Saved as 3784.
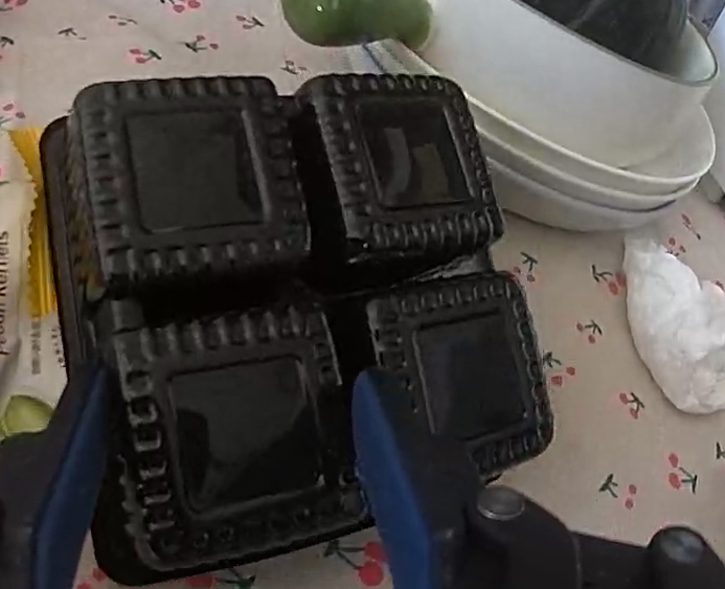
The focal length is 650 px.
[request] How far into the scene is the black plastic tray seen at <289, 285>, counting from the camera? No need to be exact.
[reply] 13cm.
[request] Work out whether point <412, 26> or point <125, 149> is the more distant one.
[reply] point <412, 26>
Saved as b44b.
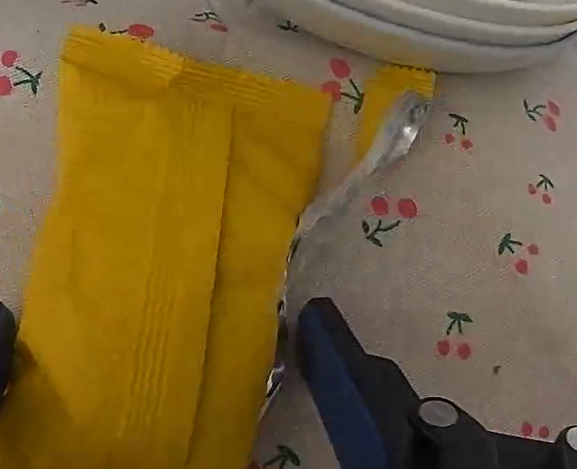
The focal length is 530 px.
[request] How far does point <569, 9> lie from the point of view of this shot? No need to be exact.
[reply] Roughly 12cm.
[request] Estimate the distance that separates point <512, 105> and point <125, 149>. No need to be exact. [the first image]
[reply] Roughly 13cm in a straight line.
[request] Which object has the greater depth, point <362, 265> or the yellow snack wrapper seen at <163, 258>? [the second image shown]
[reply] Probably point <362, 265>.
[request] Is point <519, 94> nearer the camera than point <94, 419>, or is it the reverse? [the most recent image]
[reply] Point <94, 419>, it seems.
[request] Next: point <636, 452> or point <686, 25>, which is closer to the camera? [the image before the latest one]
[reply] It looks like point <636, 452> is nearer.
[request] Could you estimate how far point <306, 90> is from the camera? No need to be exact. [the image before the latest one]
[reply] Depth: 13cm.
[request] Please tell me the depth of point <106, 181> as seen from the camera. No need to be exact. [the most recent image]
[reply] Looks like 12cm.
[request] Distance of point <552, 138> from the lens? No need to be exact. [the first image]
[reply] It's roughly 20cm from the lens.
